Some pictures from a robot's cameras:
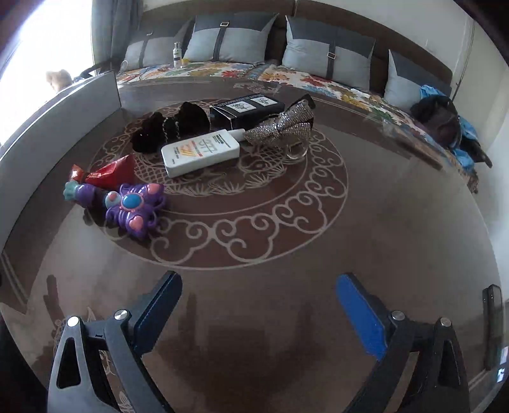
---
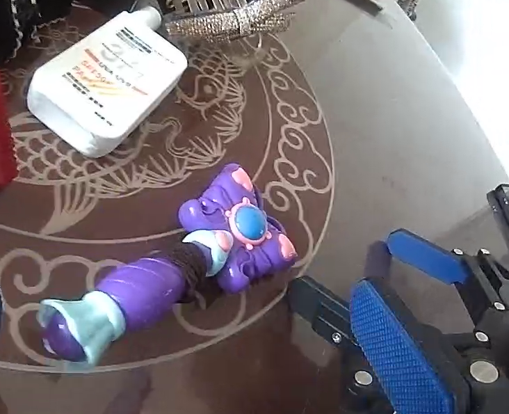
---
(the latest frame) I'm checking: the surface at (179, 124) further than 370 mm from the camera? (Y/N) N.
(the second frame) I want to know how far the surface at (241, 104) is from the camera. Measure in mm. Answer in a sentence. The picture puts the surface at (241, 104) at a depth of 262 mm.
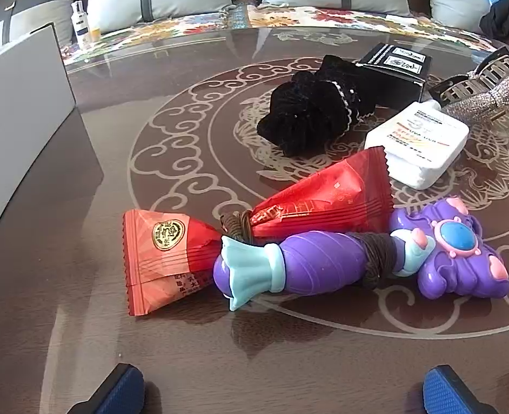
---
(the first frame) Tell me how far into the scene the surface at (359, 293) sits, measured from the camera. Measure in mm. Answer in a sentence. From the lens, the surface at (359, 293) is about 87 mm away.
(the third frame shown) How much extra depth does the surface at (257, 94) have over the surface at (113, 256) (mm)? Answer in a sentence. The depth of the surface at (257, 94) minus the depth of the surface at (113, 256) comes out to 123 mm.
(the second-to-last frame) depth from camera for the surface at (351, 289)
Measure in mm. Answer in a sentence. The picture puts the surface at (351, 289) at a depth of 242 mm.
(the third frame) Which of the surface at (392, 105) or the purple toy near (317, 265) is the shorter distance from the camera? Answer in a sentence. Out of the surface at (392, 105) and the purple toy near (317, 265), closest to the camera is the purple toy near (317, 265).
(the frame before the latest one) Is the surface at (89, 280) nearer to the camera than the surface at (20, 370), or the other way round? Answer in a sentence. When the surface at (20, 370) and the surface at (89, 280) are compared by distance to the camera, the closer is the surface at (20, 370).
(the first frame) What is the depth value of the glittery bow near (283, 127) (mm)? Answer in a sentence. Seen from the camera, the glittery bow near (283, 127) lies at a depth of 190 mm.
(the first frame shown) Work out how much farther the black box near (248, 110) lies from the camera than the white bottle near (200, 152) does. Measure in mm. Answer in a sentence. The depth of the black box near (248, 110) minus the depth of the white bottle near (200, 152) comes out to 37 mm.
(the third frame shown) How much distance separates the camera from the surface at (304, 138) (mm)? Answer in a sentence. Relative to the camera, the surface at (304, 138) sits at a depth of 189 mm.
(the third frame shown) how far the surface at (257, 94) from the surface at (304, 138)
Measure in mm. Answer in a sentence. The estimated distance from the surface at (304, 138) to the surface at (257, 94) is 109 mm.
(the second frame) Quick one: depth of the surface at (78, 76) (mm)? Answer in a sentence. Seen from the camera, the surface at (78, 76) lies at a depth of 172 mm.
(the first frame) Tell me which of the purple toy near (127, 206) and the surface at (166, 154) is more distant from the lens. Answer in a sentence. From the camera's viewpoint, the farther of the purple toy near (127, 206) and the surface at (166, 154) is the surface at (166, 154).
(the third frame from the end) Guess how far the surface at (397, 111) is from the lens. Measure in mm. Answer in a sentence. Seen from the camera, the surface at (397, 111) lies at a depth of 789 mm.
